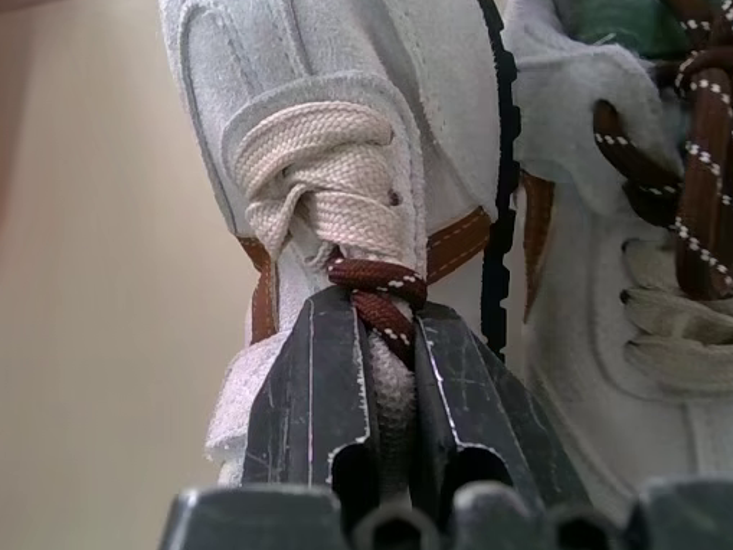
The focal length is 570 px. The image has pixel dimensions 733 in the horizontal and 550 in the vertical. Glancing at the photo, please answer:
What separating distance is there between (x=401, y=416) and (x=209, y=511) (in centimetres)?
3.2

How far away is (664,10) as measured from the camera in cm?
13.4

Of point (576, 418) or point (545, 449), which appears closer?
point (545, 449)

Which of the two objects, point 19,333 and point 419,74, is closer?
point 419,74

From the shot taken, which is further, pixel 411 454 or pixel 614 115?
pixel 614 115

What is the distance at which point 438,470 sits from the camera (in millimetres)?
65

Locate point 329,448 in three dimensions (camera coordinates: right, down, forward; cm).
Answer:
(-0.4, 1.8, 6.0)

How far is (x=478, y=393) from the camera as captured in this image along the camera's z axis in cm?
7.0

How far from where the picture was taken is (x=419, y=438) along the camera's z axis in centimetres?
7.3

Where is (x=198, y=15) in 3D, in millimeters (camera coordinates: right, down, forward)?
(-30, -46, 98)

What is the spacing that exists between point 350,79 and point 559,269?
0.226ft

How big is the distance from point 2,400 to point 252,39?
0.143 metres

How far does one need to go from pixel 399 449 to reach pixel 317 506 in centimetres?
2.4

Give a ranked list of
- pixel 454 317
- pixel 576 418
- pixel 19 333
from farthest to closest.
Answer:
1. pixel 19 333
2. pixel 576 418
3. pixel 454 317

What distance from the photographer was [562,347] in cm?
13.0

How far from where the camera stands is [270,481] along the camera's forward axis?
0.201 ft

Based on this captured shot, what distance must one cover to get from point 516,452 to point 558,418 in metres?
0.069

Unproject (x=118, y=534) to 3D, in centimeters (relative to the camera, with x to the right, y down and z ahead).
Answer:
(-6.7, 7.1, 14.8)

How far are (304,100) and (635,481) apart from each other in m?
0.100

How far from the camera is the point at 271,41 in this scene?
96 mm

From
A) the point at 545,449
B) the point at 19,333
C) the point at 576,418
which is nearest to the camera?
the point at 545,449

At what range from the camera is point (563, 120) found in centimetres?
13.6

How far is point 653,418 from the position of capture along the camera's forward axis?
120 mm
